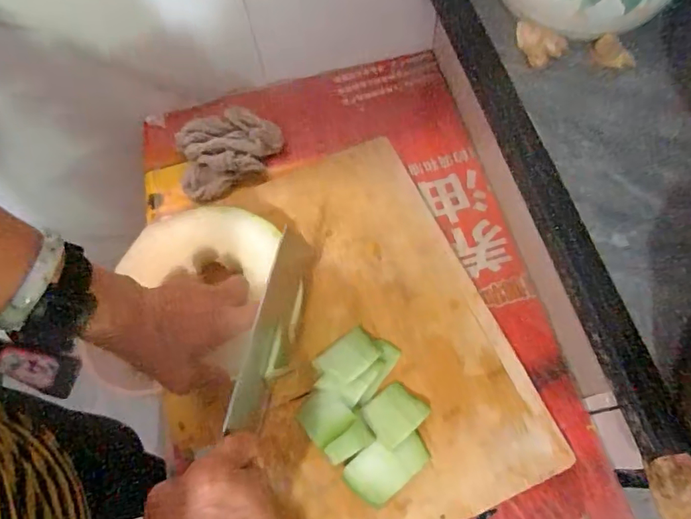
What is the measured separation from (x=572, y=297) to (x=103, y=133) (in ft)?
2.047

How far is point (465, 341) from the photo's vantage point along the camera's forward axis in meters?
0.480

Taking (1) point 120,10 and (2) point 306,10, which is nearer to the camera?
(1) point 120,10

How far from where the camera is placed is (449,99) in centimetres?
61.5

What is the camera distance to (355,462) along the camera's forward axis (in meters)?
0.437

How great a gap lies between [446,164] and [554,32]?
7.01 inches

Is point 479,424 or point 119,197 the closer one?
point 479,424

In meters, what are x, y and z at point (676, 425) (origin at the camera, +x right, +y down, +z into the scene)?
(0.232, 0.116, 0.334)

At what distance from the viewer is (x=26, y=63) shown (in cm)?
52.8

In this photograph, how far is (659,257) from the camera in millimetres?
374

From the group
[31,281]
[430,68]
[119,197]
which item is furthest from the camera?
[119,197]

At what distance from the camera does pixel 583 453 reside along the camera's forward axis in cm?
44.8

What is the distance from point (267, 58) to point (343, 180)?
199 millimetres

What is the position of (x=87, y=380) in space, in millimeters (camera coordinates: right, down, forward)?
(-494, 232, 912)

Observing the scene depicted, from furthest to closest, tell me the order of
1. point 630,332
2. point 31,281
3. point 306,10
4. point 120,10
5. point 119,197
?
1. point 119,197
2. point 306,10
3. point 120,10
4. point 630,332
5. point 31,281

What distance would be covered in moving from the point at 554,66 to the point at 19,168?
0.697m

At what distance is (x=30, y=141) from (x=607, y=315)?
710 millimetres

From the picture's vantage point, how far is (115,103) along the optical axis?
0.620 metres

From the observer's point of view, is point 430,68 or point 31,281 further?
point 430,68

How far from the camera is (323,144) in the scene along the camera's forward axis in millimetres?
608

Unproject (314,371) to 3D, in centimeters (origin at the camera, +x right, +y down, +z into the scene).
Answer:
(-3.1, 11.1, 47.0)

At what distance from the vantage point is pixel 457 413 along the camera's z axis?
1.495ft

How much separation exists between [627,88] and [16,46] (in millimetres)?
615
